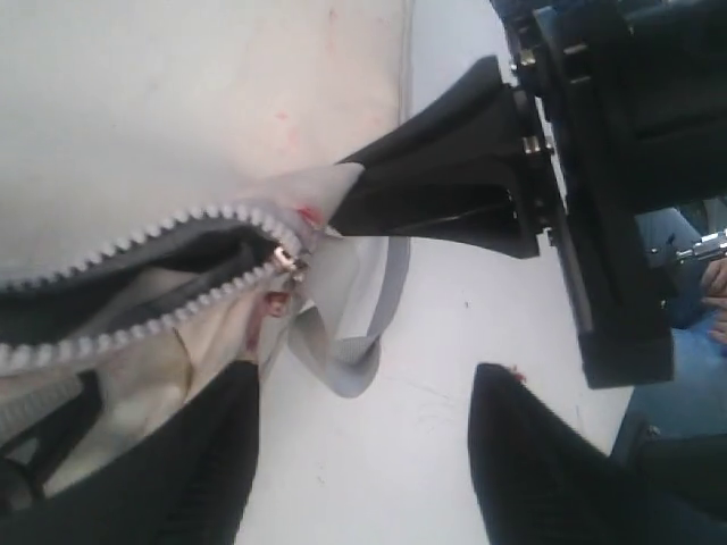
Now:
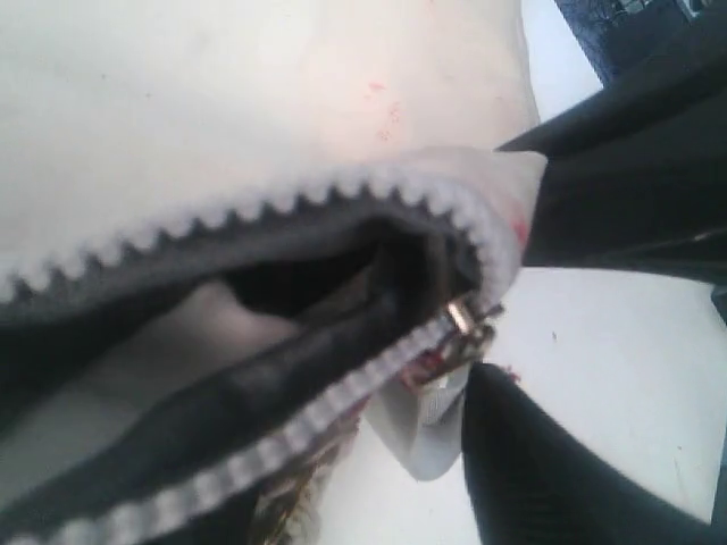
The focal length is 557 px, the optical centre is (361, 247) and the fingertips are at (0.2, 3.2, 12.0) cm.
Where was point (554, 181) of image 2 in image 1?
[370, 179]
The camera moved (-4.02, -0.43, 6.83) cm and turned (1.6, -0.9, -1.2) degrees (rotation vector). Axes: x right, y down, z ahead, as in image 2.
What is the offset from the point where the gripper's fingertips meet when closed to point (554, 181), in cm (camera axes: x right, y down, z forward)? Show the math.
In image 1: (370, 179)
Lens distortion: small
With the camera's turn undone = (370, 179) rotated by (-1.6, 0.9, 1.2) degrees = (380, 195)
Parallax in x = 380 - 554 = -174 px
Pixels from centre = 380 - 361 = 19 px
Depth = (focal length · move right - pixels from centre · move ahead) / parallax = (557 · (-4.02) - 19 · 6.83) / (-174) = (-2239.14 - 129.77) / (-174) = -2368.91 / (-174) = 13.6 cm
Right of the camera = (x - centre x) · depth / focal length = (554 - 361) · 13.6 / 557 = 4.7 cm
Down from the camera = (y - centre y) · depth / focal length = (181 - 247) · 13.6 / 557 = -1.6 cm
From the fingertips = (right, down, depth) - fingertips = (4.7, -1.6, 13.6) - (0.2, 3.2, 12.0) = (4.5, -4.8, 1.6) cm
Between the fingers? no
